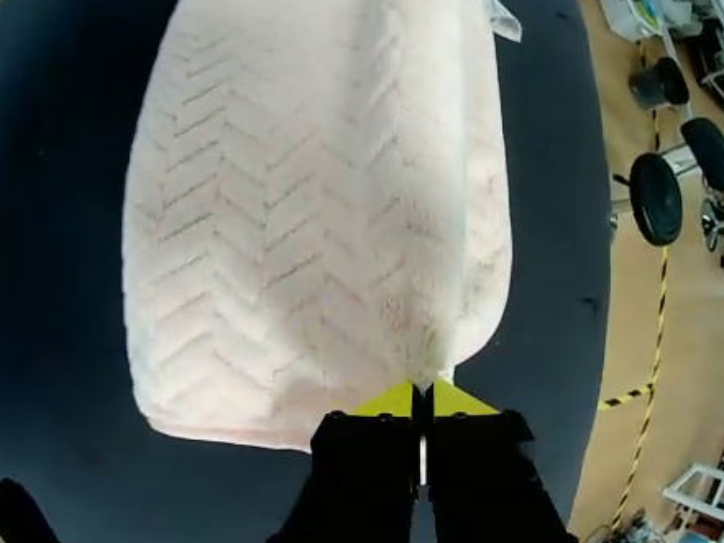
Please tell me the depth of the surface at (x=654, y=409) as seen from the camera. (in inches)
47.4 inches

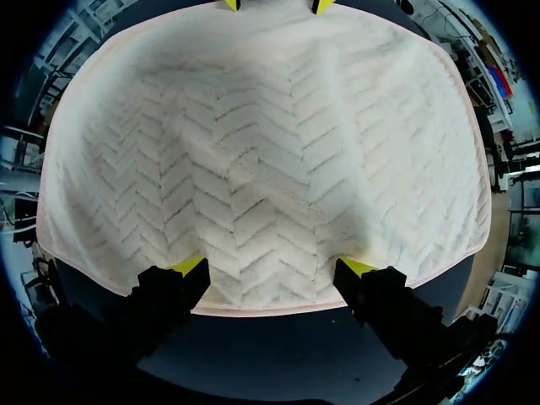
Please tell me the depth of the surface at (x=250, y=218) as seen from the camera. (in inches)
4.4 inches

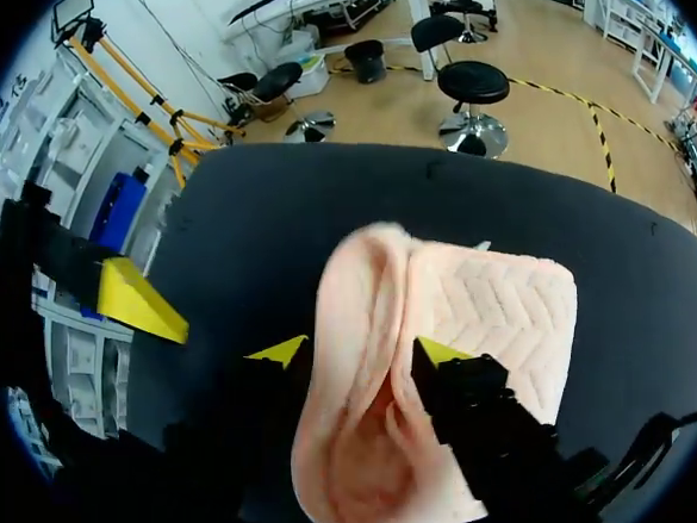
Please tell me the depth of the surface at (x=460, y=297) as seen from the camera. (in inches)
6.6 inches

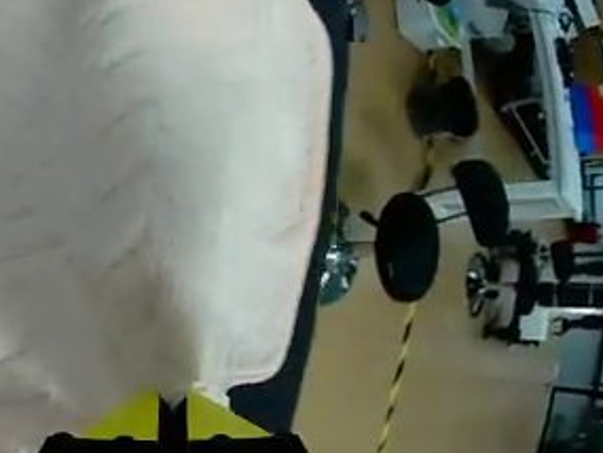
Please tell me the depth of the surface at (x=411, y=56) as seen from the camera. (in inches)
78.4 inches

